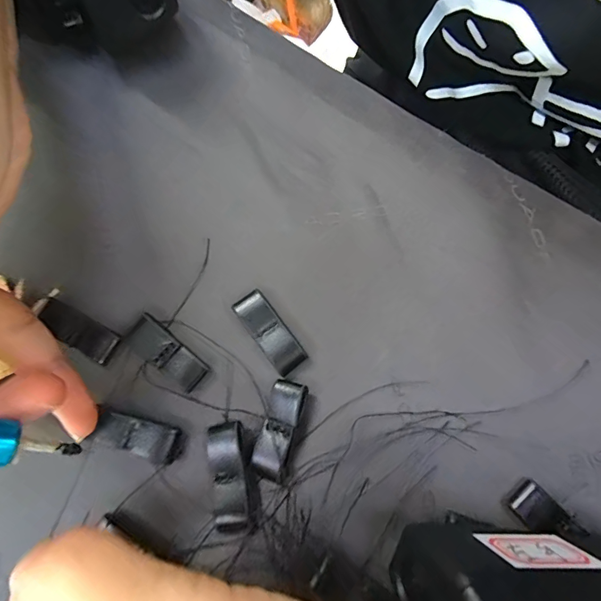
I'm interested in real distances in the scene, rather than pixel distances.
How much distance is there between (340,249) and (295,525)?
3.42 inches

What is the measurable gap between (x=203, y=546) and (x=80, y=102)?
0.513ft

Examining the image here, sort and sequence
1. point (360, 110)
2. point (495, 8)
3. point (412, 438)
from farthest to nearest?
point (495, 8) > point (360, 110) > point (412, 438)

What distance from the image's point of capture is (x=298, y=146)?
0.144 m

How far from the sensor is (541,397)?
126 mm

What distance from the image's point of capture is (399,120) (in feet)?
0.482

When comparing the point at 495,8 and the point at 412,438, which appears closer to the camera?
the point at 412,438

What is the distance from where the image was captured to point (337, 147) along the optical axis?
144mm

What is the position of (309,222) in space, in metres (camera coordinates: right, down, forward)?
(0.003, -0.027, 0.142)

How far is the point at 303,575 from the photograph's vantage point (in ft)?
0.370

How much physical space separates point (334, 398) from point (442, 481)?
0.131 feet

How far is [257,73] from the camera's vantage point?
0.154 metres

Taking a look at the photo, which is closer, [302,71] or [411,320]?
[411,320]

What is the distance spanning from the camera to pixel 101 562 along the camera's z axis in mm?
73

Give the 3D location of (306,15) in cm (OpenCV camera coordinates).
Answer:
(1.0, -52.6, 74.9)

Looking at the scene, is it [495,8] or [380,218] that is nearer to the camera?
[380,218]

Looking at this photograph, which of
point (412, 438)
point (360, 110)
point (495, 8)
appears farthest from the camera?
point (495, 8)

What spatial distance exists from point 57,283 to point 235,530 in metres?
0.097

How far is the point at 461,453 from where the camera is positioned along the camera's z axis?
0.404 feet

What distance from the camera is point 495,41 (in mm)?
200

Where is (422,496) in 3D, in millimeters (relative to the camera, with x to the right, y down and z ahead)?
(36, 58, 120)

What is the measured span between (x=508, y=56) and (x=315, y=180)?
5.41 inches
